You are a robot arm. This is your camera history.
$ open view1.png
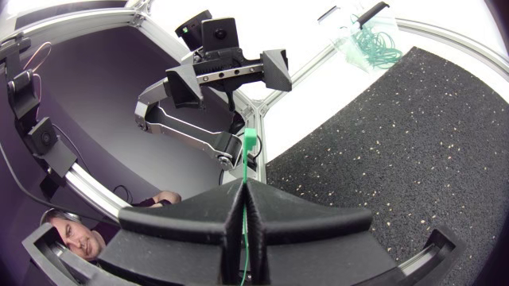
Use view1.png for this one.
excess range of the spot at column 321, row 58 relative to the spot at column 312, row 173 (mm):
298
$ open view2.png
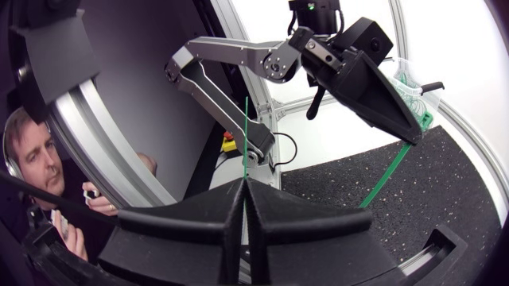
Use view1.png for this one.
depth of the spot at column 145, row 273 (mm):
24
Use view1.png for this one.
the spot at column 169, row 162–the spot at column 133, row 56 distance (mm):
1458
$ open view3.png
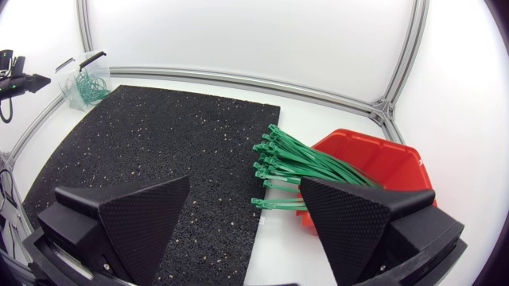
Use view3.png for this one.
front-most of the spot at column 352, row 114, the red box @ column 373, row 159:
red box @ column 373, row 159
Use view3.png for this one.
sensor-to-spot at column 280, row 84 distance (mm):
537
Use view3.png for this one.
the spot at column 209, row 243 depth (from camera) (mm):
229
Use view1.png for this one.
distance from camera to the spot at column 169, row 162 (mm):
1481
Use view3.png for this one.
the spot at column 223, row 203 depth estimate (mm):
279
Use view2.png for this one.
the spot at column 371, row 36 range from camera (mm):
134
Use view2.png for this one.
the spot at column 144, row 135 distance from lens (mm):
1239
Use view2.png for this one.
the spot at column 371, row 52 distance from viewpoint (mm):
143
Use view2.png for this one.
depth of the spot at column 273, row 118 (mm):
714
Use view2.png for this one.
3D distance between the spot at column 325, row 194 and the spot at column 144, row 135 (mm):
1308
